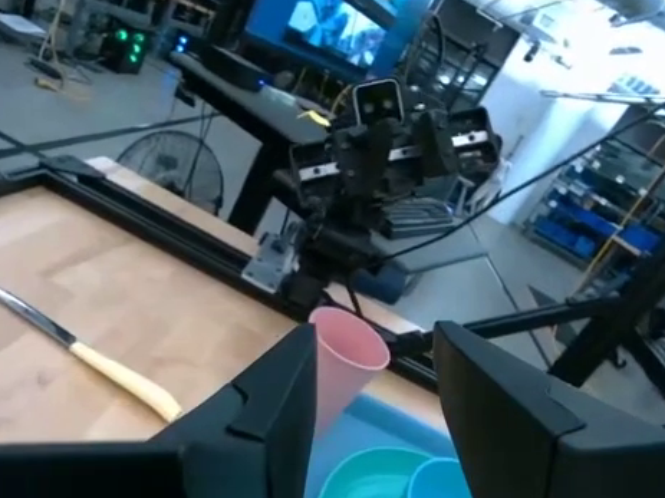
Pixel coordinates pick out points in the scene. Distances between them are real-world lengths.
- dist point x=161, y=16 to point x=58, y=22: 1.1 m
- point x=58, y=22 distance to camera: 4.1 m
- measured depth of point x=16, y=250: 0.5 m
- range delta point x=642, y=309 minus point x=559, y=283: -4.3 m
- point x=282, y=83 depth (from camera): 1.2 m
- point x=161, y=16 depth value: 4.9 m
